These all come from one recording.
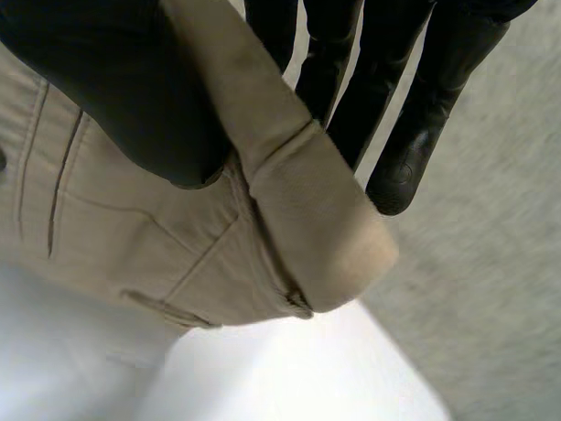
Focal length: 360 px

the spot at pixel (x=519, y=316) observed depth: 63 cm
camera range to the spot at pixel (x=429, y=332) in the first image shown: 71 cm
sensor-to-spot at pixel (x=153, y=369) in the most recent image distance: 36 cm
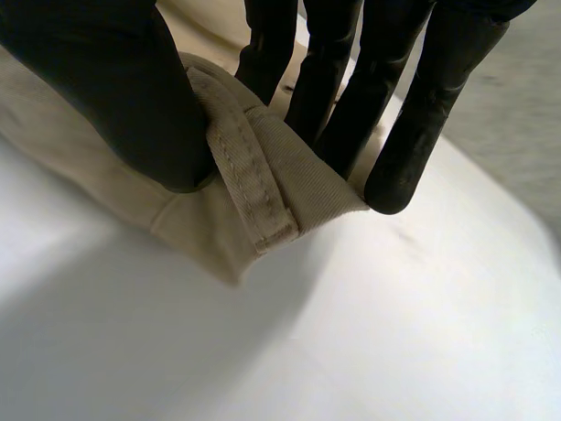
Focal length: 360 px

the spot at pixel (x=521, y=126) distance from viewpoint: 56 cm
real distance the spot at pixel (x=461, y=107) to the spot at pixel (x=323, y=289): 51 cm
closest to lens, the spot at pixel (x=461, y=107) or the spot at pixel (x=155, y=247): the spot at pixel (x=155, y=247)
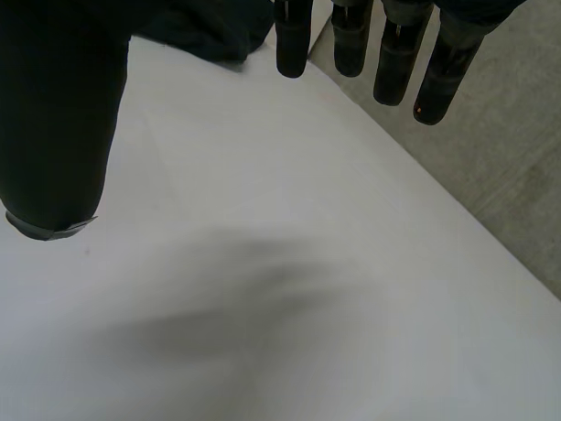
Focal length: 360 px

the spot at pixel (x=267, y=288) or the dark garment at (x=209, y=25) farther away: the dark garment at (x=209, y=25)
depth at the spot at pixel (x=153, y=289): 20 cm
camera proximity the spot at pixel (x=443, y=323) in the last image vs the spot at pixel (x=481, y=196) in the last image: the spot at pixel (x=443, y=323) in the last image
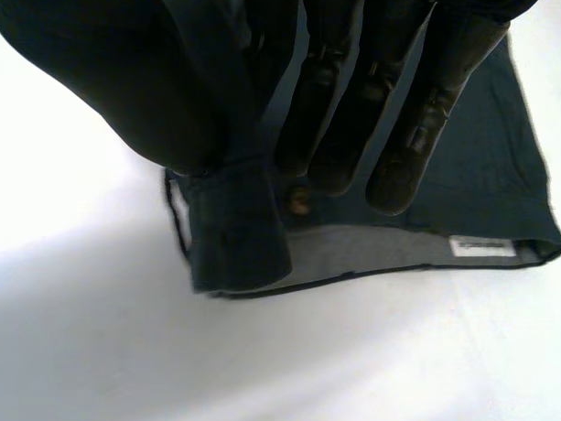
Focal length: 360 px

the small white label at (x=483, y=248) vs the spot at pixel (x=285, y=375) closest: the spot at pixel (x=285, y=375)
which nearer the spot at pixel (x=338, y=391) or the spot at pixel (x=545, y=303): the spot at pixel (x=338, y=391)
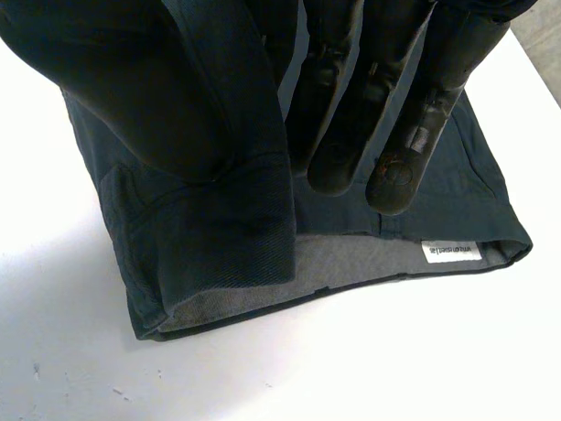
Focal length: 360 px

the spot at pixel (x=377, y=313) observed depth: 23 cm
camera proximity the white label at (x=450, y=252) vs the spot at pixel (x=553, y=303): the white label at (x=450, y=252)
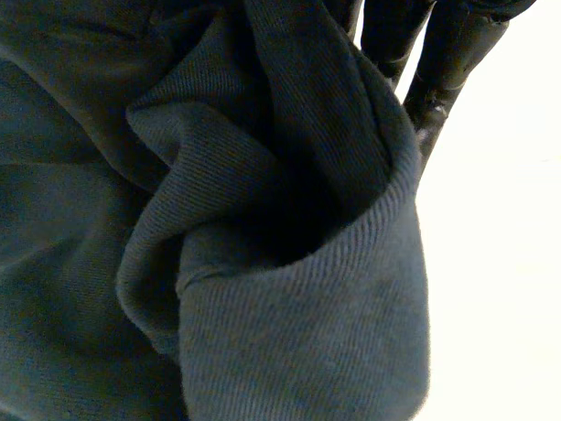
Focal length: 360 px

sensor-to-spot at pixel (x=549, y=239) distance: 42 cm
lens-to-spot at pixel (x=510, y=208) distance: 43 cm
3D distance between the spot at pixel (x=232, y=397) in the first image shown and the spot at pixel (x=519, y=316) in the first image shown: 53 cm
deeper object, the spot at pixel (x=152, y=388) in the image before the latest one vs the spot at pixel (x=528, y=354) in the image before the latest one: the spot at pixel (x=528, y=354) in the image before the latest one
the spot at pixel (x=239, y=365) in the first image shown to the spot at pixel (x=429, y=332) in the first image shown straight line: 44 cm
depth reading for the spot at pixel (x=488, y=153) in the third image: 61 cm
